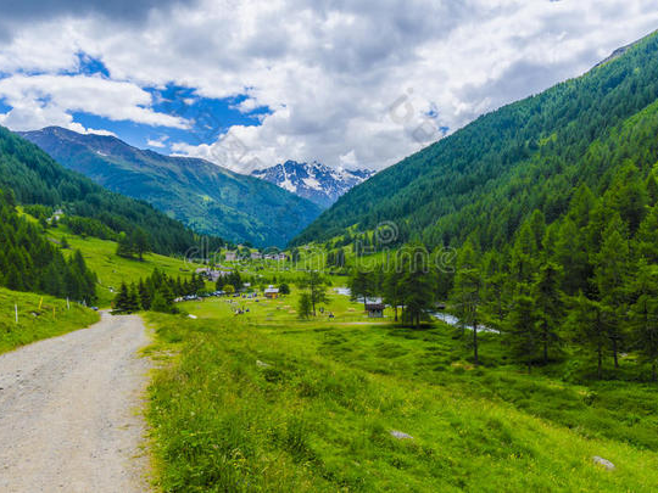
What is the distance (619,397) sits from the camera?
95.4 ft

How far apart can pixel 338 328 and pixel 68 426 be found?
2853 inches

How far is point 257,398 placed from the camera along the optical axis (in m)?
13.2

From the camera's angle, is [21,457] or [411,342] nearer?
[21,457]

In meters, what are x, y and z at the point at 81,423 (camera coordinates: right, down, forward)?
(-8.26, 5.90, 10.20)

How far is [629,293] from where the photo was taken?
1544 inches

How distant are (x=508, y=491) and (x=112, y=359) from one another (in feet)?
68.6

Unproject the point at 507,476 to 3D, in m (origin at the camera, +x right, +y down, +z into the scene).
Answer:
(6.93, 8.98, 12.05)

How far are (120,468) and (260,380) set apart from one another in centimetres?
833

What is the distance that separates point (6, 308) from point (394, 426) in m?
35.3

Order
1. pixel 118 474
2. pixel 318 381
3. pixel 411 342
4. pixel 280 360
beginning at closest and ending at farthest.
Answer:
pixel 118 474 < pixel 318 381 < pixel 280 360 < pixel 411 342

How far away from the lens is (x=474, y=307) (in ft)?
169

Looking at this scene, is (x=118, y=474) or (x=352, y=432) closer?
(x=118, y=474)

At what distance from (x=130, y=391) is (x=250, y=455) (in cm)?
835

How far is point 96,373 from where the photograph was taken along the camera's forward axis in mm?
15766

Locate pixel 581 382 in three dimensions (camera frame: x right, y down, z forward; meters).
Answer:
(28.85, 15.66, 35.50)

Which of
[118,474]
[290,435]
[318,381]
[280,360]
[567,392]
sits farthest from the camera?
[567,392]

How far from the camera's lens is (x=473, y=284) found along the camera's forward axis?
5380 cm

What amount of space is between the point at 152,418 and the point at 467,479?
1140 cm

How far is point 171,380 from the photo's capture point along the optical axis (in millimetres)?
13312

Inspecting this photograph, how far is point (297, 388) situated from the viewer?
15846 mm

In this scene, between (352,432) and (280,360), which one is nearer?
(352,432)

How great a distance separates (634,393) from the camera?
29.8 metres
